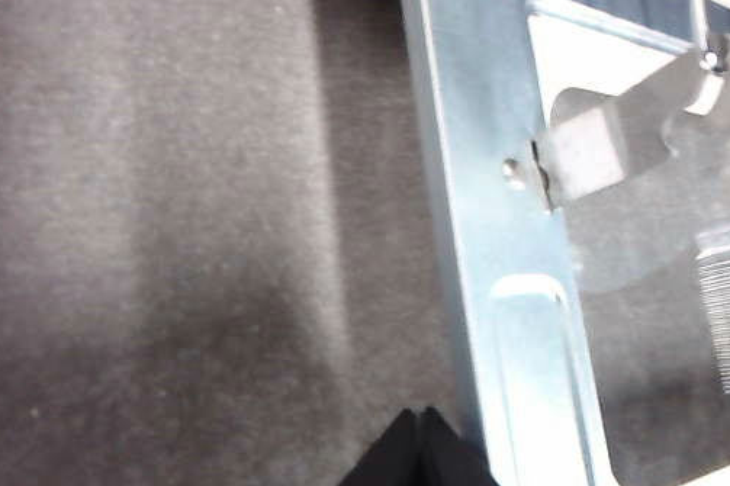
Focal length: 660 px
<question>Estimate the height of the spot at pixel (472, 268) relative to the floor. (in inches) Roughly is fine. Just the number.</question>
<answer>2</answer>
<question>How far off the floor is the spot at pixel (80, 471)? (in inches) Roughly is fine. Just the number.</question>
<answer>0</answer>
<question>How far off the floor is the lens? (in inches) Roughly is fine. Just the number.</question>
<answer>5</answer>
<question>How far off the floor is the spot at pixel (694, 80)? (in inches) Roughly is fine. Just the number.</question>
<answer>3</answer>
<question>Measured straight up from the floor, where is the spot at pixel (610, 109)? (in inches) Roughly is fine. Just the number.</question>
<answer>2</answer>
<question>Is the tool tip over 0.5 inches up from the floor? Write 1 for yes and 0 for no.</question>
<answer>1</answer>
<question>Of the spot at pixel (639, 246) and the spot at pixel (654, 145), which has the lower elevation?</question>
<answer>spot at pixel (639, 246)</answer>
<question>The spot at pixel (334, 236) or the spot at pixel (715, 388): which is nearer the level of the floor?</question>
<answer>spot at pixel (334, 236)</answer>
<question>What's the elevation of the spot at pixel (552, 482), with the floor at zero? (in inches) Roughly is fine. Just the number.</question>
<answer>2</answer>
